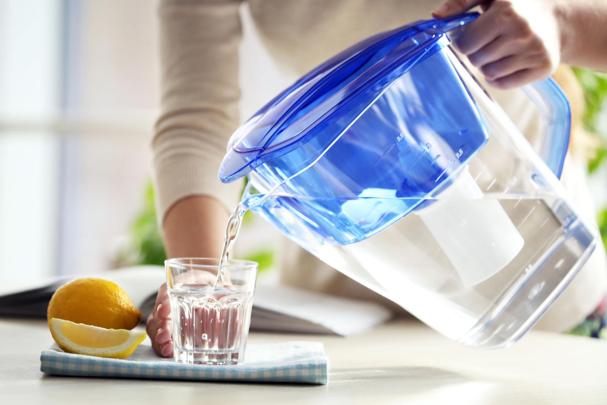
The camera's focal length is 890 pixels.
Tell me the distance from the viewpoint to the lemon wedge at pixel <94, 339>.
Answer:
approximately 715 mm
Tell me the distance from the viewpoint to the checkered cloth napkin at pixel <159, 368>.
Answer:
approximately 684 mm
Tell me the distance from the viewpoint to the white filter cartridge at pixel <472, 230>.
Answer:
approximately 708 mm
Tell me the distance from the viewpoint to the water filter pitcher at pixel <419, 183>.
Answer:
approximately 691 mm
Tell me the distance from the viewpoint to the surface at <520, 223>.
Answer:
approximately 719 mm
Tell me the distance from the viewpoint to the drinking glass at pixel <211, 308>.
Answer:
approximately 729 mm
